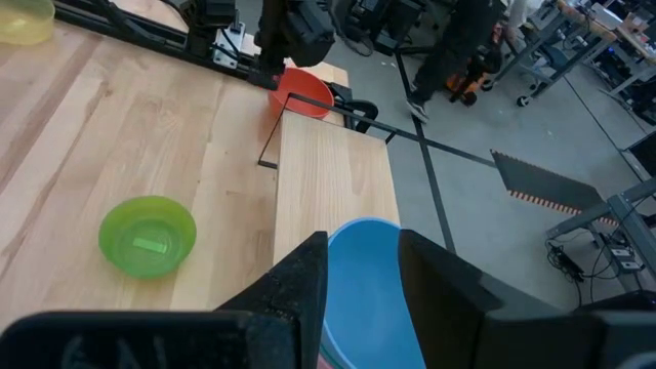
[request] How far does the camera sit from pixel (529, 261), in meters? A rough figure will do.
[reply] 2.18m
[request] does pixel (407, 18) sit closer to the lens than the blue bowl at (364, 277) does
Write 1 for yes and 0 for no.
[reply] 0
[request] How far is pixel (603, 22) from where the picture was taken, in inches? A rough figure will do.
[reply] 114in
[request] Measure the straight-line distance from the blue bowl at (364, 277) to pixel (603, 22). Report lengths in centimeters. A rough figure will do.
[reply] 381cm
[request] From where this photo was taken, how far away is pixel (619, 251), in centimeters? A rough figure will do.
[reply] 231cm
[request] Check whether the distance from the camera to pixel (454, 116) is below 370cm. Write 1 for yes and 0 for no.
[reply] 1
